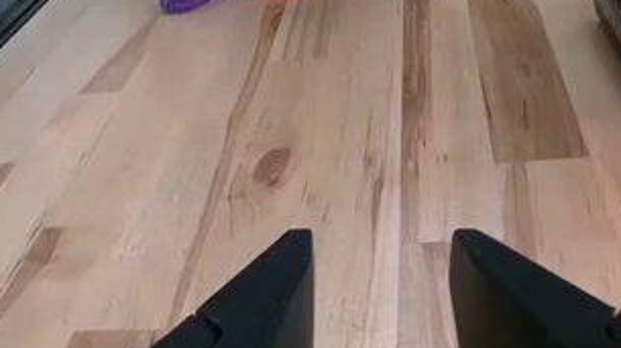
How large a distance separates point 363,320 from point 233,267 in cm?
6.6

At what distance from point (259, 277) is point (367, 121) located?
0.902ft

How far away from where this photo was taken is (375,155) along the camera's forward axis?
330 mm

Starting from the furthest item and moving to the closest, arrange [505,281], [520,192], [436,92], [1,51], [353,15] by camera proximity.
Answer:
[1,51] > [353,15] > [436,92] > [520,192] > [505,281]

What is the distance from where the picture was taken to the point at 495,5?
431 millimetres

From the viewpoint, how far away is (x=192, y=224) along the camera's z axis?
1.034 ft

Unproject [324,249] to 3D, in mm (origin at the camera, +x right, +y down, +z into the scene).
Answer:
(6, 32, 287)

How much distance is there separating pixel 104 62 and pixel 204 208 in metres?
0.196

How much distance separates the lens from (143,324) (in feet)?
0.892

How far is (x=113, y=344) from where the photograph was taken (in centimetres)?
26.7

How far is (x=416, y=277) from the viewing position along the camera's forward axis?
26.5 centimetres

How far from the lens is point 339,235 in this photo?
0.292m

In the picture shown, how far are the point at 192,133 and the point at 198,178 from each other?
0.043 metres

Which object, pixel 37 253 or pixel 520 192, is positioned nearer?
pixel 520 192

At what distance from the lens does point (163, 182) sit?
34.5 centimetres

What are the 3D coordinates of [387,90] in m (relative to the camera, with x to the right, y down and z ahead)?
(0.044, -0.048, 0.375)

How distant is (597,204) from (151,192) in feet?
0.694

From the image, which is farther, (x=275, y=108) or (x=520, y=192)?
(x=275, y=108)

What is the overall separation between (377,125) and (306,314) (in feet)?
0.877

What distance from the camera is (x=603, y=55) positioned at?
363 mm

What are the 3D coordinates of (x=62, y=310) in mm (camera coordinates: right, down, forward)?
(-106, 58, 287)

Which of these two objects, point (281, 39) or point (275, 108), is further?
point (281, 39)

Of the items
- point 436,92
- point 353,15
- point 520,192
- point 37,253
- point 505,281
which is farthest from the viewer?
point 353,15
